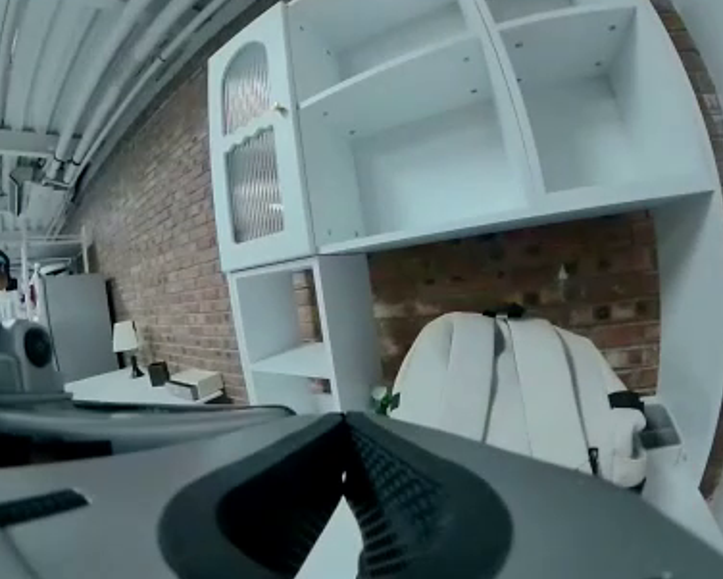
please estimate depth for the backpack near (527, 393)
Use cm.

34.9 centimetres

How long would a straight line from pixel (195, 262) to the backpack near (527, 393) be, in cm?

142.9 centimetres

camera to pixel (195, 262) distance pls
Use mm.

1299 millimetres

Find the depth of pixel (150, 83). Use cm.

133.4 centimetres

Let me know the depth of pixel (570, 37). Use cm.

34.8 centimetres

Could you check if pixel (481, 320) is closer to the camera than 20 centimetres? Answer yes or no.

no

